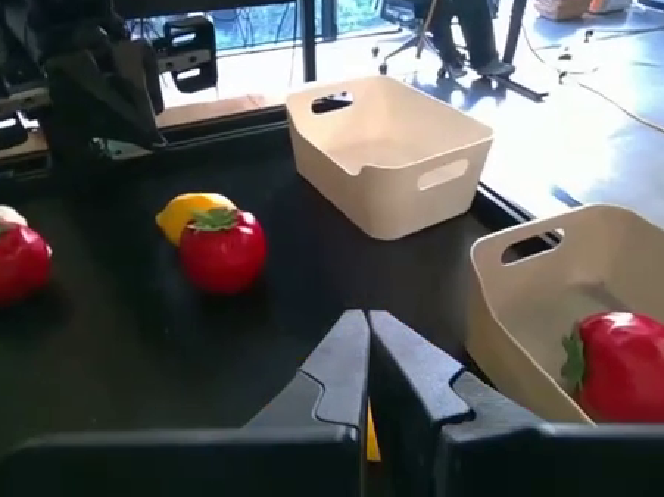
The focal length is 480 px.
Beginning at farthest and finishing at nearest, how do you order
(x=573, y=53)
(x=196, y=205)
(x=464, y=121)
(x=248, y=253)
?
(x=573, y=53) → (x=464, y=121) → (x=196, y=205) → (x=248, y=253)

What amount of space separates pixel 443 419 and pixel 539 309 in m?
0.333

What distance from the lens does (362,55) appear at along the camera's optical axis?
342.8 cm

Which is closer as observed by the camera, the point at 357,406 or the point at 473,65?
the point at 357,406

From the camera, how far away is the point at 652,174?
2.176 meters

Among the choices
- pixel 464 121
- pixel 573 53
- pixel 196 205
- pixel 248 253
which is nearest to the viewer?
pixel 248 253

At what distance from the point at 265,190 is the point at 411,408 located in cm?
45.7

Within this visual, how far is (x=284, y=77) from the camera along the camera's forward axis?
10.232 ft

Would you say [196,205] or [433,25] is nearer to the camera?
[196,205]

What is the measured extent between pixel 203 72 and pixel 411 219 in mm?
216

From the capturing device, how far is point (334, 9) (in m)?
3.432

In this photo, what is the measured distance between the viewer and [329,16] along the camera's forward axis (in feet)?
11.301

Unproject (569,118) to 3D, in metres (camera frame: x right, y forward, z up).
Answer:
(1.326, 2.683, 0.728)

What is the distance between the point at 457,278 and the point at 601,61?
3.765 m

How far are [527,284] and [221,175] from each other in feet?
1.129

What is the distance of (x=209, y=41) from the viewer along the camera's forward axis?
1.223 feet

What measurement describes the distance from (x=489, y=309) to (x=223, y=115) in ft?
1.503

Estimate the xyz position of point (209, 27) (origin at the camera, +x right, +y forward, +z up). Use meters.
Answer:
(-0.094, 0.368, 0.171)

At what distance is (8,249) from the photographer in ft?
1.148

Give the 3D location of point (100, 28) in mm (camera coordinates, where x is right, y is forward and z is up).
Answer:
(-162, 333, 154)

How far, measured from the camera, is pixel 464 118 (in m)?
0.463

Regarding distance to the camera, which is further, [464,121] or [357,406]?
[464,121]

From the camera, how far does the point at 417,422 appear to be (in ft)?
0.222
